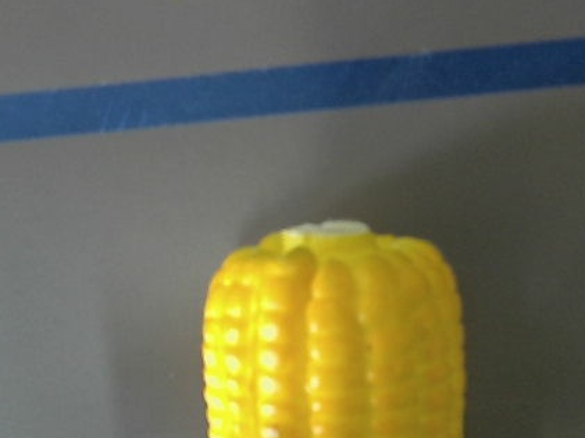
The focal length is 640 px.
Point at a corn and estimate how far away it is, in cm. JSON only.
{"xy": [335, 384], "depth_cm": 10.5}
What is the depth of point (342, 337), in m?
0.104
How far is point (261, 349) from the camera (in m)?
0.107
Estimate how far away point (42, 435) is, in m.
0.157
